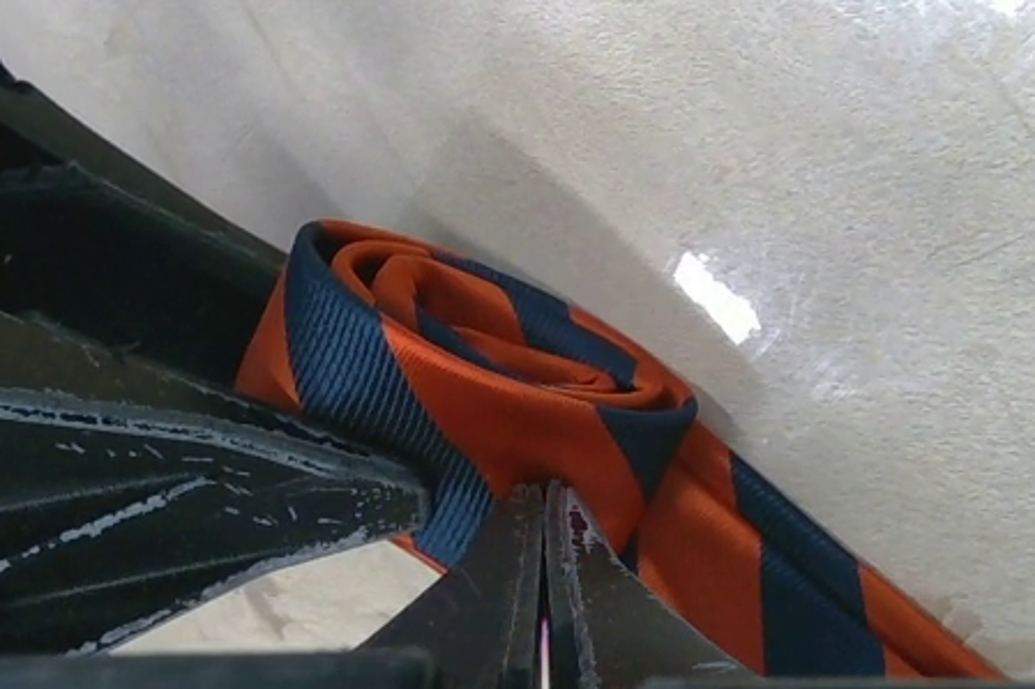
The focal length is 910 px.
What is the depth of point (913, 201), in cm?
13.9
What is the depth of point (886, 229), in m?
0.142
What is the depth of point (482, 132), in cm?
17.6
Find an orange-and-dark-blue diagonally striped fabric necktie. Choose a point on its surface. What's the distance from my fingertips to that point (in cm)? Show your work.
Where the fingertips would meet: pixel (544, 505), depth ~ 14.9 cm
Orange-and-dark-blue diagonally striped fabric necktie: pixel (399, 342), depth ~ 13.1 cm
Ahead = object depth - fingertip depth = 13.1 - 14.9 = -1.8 cm
Right of the fingertips ~ -2.1 cm
Down from the fingertips ~ -2.6 cm
Total distance = sqrt(ahead**2 + right**2 + down**2) = sqrt((-1.8)**2 + (-2.1)**2 + (-2.6)**2) = 3.8 cm
